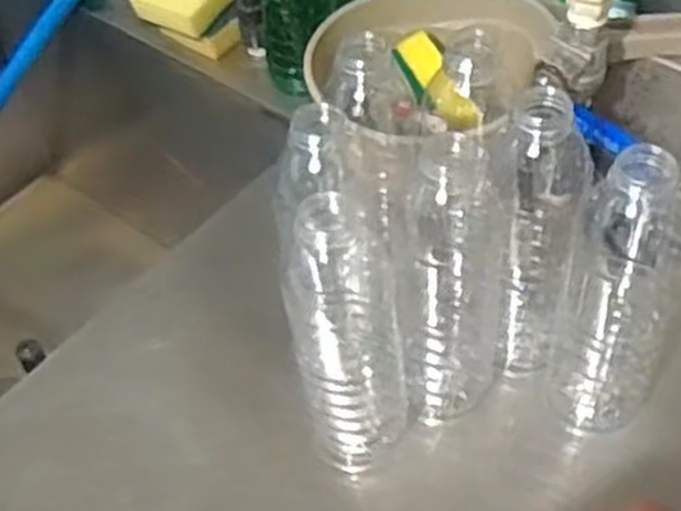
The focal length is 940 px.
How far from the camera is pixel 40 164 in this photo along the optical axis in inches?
46.61

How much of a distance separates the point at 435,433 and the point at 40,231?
2.441ft

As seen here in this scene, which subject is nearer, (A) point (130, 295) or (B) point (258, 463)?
(B) point (258, 463)

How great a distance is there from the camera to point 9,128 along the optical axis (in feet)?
3.714

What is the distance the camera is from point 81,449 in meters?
0.591

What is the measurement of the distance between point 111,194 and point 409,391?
2.342ft

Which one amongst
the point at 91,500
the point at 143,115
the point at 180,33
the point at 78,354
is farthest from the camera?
the point at 143,115

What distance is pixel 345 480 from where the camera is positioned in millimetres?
594

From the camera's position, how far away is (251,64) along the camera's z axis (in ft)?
2.811

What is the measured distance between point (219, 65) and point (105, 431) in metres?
0.383

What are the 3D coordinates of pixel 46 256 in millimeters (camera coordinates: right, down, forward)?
(-372, 1, 1188)

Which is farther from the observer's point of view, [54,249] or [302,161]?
[54,249]

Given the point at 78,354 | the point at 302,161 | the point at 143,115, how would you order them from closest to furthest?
the point at 302,161, the point at 78,354, the point at 143,115

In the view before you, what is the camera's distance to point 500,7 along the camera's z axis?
68.3cm

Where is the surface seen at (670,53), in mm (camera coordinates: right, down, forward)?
(226, -139, 651)

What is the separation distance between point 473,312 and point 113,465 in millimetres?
244

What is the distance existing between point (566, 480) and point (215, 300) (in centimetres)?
26.2

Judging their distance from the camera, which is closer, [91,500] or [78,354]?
[91,500]

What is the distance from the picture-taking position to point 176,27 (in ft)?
2.721

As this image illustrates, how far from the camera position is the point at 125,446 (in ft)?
1.952

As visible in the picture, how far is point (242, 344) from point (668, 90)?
35.5 cm

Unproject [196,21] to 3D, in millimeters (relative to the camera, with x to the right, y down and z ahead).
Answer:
(-127, -206, 828)

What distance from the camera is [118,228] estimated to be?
122.2 cm
